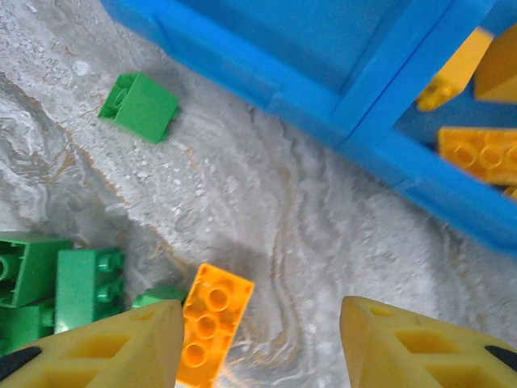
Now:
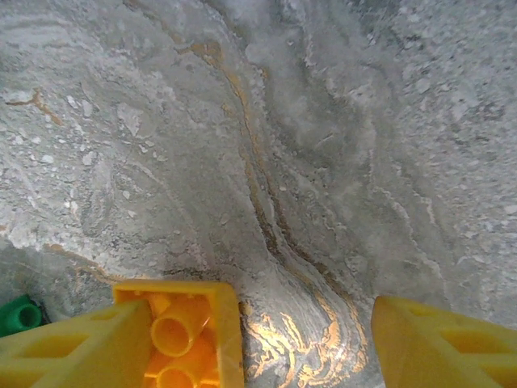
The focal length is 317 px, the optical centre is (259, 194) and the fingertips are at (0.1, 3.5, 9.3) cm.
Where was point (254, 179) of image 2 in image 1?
[278, 241]
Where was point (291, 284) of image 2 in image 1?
[273, 301]
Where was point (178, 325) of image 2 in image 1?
[223, 295]
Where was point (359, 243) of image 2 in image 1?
[314, 293]
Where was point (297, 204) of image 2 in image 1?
[293, 261]
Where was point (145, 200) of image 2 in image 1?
[218, 226]
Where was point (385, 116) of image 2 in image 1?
[348, 239]
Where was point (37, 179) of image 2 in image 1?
[165, 188]
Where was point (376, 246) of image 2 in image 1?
[321, 298]
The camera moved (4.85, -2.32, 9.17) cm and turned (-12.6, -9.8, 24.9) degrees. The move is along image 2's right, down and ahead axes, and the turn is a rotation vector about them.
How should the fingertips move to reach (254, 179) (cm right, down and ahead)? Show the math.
Same point in image 1: (278, 241)
Lens distortion: small
With the camera's turn undone = (278, 241) rotated by (12.6, 9.8, -24.9) degrees = (335, 149)
Shift in x = 335 − 254 = 81 px
Pixels from centre = 335 − 259 = 76 px
Depth = (focal length × move right − pixels from centre × move ahead) ÷ shift = (317 × 4.85 − 76 × 9.17) ÷ 81 = (1537.45 − 696.92) ÷ 81 = 840.53 ÷ 81 = 10.4 cm
Right of the camera = (x − centre x) × depth ÷ focal length = (254 − 259) × 10.4 ÷ 317 = -0.2 cm
Down from the camera = (y − centre y) × depth ÷ focal length = (179 − 194) × 10.4 ÷ 317 = -0.5 cm
Offset = (right, down, depth) − fingertips = (-0.2, -0.5, 10.4) − (0.1, 3.5, 9.3) = (-0.3, -4.0, 1.1) cm
Would the fingertips close on that exact spot? no
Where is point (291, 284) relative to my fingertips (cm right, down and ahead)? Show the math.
Same point in image 1: (273, 301)
Lens distortion: small
With the camera's turn undone = (273, 301) rotated by (12.6, 9.8, -24.9) degrees = (354, 205)
Shift in y = 205 − 284 = -79 px
Pixels from centre = 205 − 194 = 11 px
Depth = (focal length × move down − pixels from centre × move ahead) ÷ shift = (317 × (-2.32) − 11 × 9.17) ÷ (-79) = (-735.44 − 100.87) ÷ (-79) = -836.31 ÷ (-79) = 10.6 cm
Right of the camera = (x − centre x) × depth ÷ focal length = (291 − 259) × 10.6 ÷ 317 = 1.1 cm
Down from the camera = (y − centre y) × depth ÷ focal length = (284 − 194) × 10.6 ÷ 317 = 3.0 cm
Offset = (right, down, depth) − fingertips = (1.1, 3.0, 10.6) − (0.1, 3.5, 9.3) = (1.0, -0.5, 1.3) cm
Would the fingertips close on that exact spot? maybe
